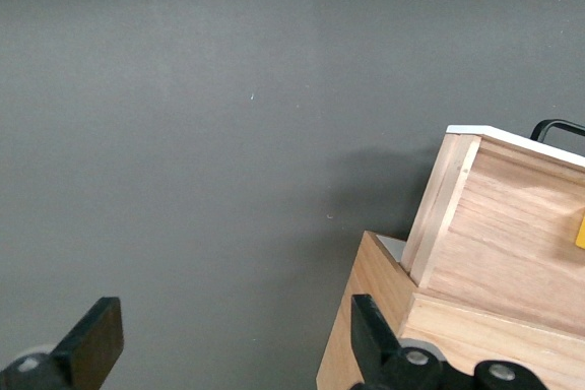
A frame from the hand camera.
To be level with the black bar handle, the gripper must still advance two hundred forty-eight millimetres.
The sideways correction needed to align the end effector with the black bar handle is two hundred ninety-seven millimetres to the right.
